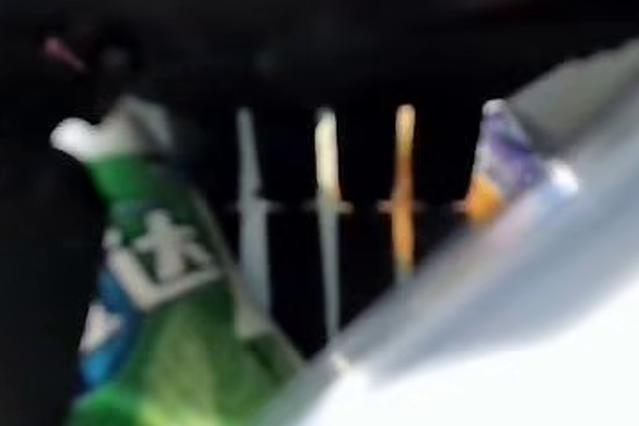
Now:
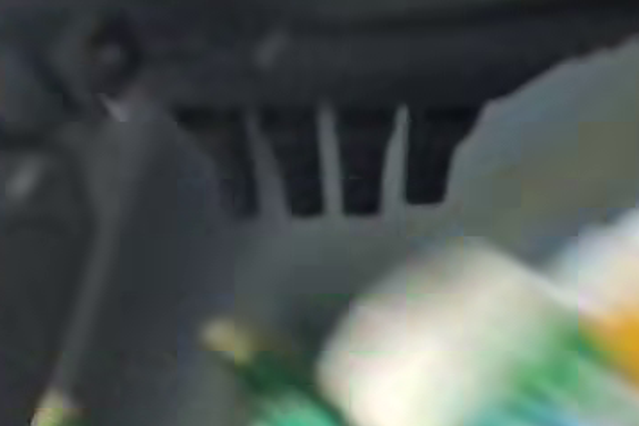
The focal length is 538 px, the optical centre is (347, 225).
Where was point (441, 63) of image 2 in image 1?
on the gripper
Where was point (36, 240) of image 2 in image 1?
on the gripper
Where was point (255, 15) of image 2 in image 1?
on the gripper
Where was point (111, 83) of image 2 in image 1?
on the gripper
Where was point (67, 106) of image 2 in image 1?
on the gripper
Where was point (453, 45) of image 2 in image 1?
on the gripper
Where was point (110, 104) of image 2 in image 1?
on the gripper
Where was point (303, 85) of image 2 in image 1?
on the gripper
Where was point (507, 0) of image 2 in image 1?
on the gripper
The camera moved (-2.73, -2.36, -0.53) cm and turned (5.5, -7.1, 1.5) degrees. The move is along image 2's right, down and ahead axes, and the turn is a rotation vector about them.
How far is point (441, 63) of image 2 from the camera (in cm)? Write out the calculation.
Same point in image 1: it moves with the camera, so can't triangulate
Depth by eye ≈ 6.1 cm
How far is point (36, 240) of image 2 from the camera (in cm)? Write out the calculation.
Same point in image 1: it moves with the camera, so can't triangulate
Depth by eye ≈ 6.0 cm
